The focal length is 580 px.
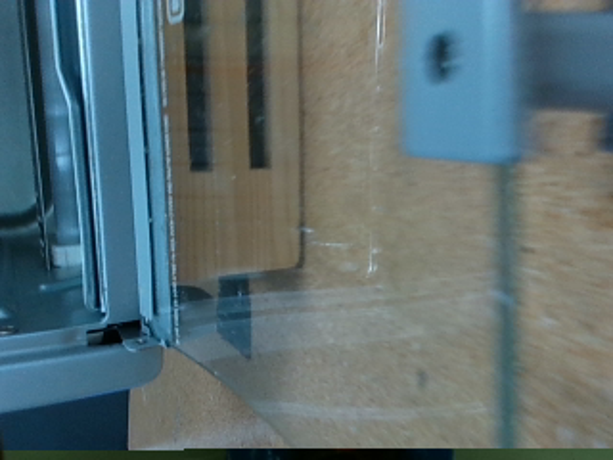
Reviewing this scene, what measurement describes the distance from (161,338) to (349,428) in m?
0.083

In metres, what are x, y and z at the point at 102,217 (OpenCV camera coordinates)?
(-0.080, -0.004, 0.220)

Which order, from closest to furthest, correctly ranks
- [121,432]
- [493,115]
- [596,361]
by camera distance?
[493,115]
[596,361]
[121,432]

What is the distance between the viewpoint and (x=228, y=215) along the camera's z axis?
237 millimetres

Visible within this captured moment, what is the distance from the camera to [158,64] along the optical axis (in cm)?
19.8

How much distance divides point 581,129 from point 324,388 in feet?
0.533

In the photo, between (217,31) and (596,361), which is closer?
(596,361)

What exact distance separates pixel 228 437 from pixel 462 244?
278 mm

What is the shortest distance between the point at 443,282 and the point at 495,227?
28 millimetres

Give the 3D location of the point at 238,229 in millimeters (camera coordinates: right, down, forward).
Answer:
(-32, 0, 240)

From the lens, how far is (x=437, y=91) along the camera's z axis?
0.080 meters

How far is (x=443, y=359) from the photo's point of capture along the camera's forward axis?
179 millimetres

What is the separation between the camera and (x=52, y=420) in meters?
0.728

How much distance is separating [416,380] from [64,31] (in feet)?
0.578

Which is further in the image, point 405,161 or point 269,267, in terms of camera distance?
point 269,267

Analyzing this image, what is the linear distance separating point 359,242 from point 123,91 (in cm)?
10.2

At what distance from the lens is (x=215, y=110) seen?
0.228 m

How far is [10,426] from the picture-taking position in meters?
0.699

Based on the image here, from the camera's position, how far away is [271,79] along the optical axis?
0.778ft

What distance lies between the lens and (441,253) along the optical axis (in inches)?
6.88

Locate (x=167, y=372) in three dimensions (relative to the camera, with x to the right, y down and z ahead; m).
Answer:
(-0.138, 0.133, 0.545)

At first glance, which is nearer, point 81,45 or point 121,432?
point 81,45

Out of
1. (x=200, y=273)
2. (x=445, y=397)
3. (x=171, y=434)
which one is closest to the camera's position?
(x=445, y=397)
